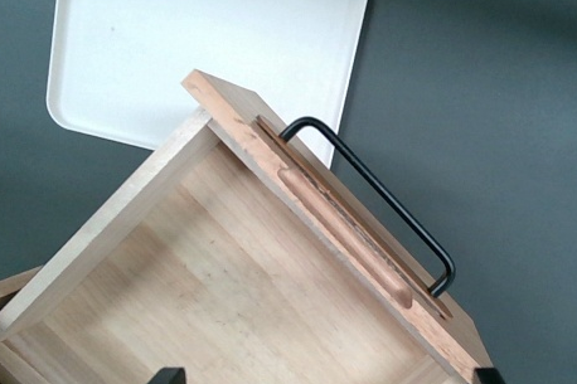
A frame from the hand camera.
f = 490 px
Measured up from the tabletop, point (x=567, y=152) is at 0.0 inches.
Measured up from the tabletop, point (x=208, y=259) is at 8.1 inches.
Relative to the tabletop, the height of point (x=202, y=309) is 8.2 inches.
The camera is 24.0 inches above the tabletop.
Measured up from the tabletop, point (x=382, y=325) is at 8.2 inches.
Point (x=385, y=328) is 8.2 inches above the tabletop.
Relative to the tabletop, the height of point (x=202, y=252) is 8.1 inches.
